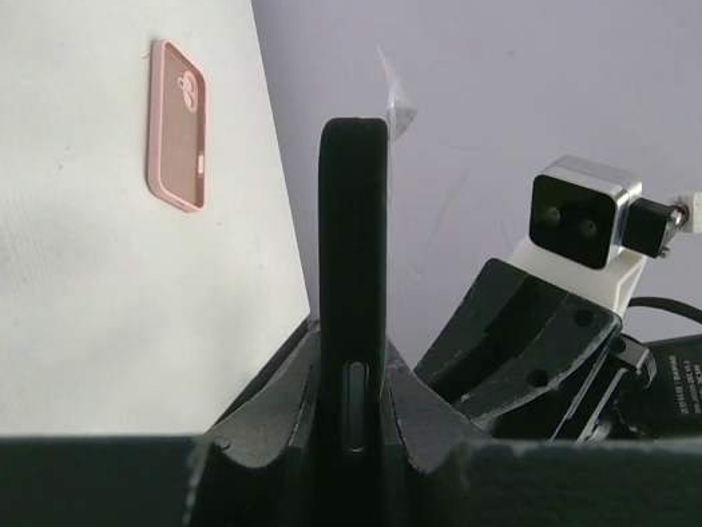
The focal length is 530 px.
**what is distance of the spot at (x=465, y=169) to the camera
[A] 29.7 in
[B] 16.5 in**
[A]

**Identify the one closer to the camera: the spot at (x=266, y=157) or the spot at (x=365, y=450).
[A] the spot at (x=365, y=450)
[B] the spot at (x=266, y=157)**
[A]

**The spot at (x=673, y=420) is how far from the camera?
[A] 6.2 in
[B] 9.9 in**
[B]

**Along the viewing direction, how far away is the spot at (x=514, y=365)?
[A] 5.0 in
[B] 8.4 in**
[B]

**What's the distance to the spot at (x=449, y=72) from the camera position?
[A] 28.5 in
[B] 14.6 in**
[A]

